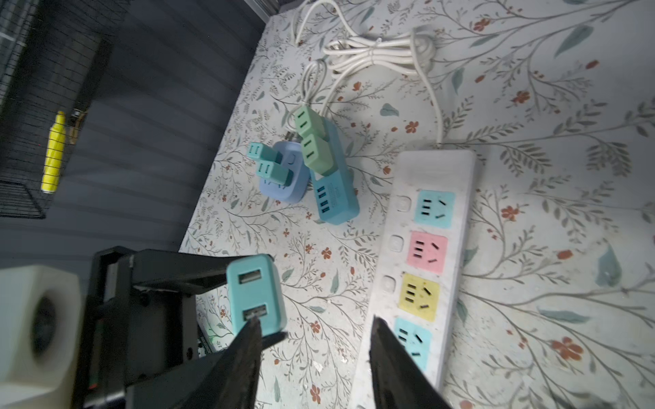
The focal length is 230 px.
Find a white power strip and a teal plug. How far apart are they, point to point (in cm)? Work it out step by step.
White power strip: at (417, 271), depth ≈ 23.1 cm
Teal plug: at (271, 171), depth ≈ 34.4 cm
Difference across the image ≈ 20.0 cm
Depth difference = 34.4 − 23.1 = 11.3 cm
Total distance = √(difference across the image² + depth difference²) = √(20.0² + 11.3²) = 23.0 cm
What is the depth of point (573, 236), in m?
0.191
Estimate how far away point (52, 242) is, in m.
0.493
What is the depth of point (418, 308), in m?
0.223
